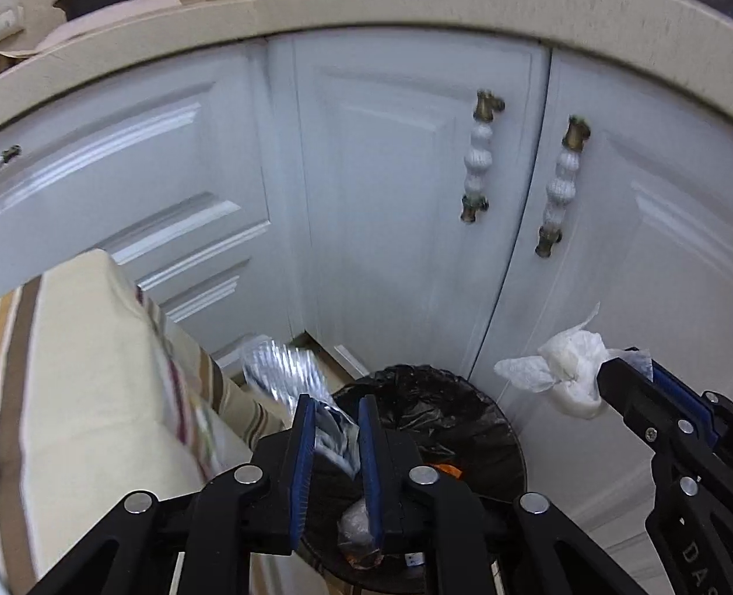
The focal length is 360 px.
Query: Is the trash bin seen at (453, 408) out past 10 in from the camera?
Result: Yes
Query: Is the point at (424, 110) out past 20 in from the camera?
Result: No
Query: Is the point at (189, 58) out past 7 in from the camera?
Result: Yes
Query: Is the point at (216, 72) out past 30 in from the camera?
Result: No
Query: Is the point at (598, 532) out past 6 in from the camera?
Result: Yes
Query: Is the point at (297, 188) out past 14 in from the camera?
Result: Yes
